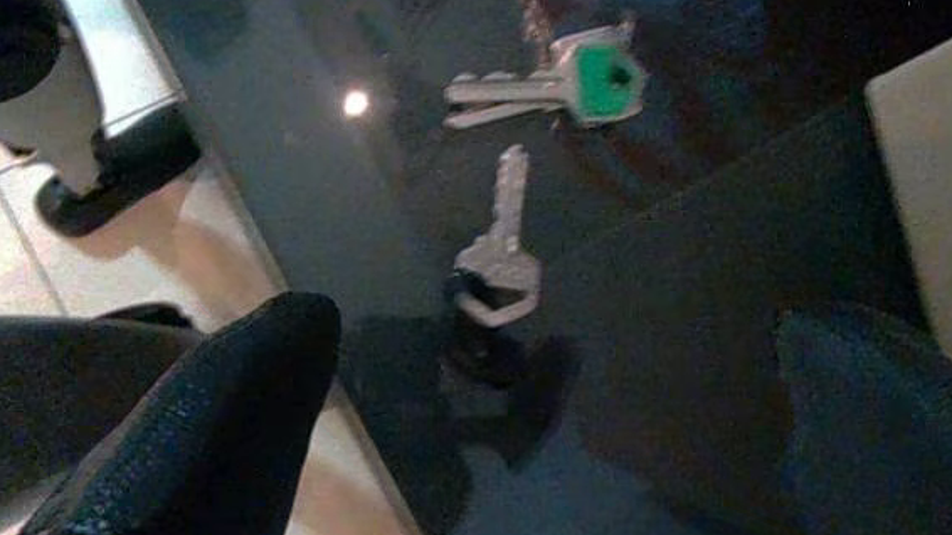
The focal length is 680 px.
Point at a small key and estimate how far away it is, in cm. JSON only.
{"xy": [505, 271], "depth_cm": 18.3}
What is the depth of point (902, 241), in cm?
20.7
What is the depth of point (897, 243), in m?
0.206
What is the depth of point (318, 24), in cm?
18.5
